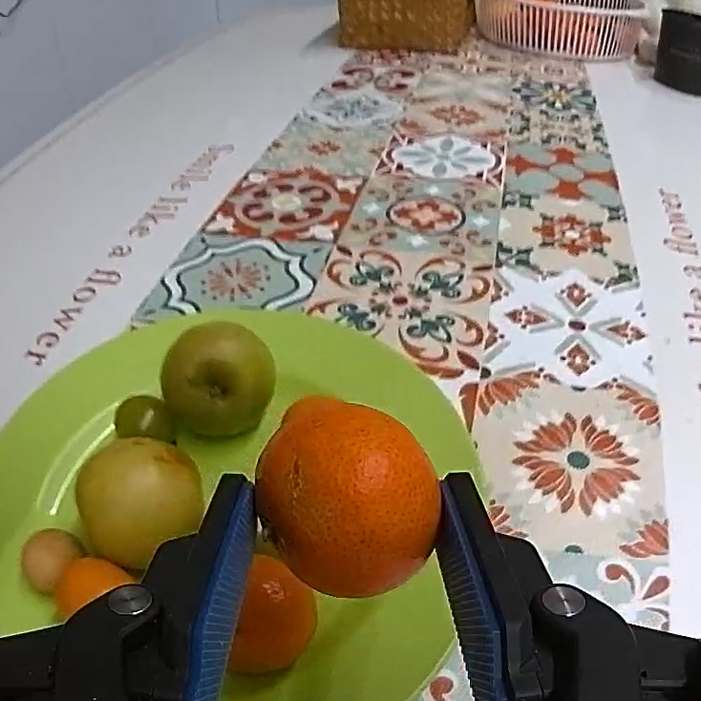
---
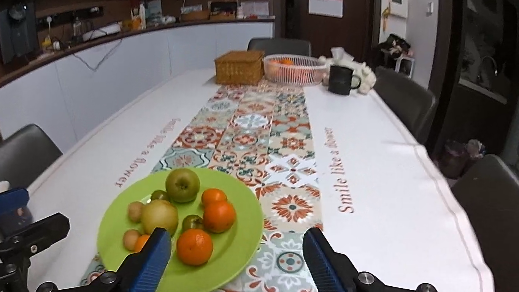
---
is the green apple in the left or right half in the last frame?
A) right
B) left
B) left
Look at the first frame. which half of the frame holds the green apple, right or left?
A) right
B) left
B) left
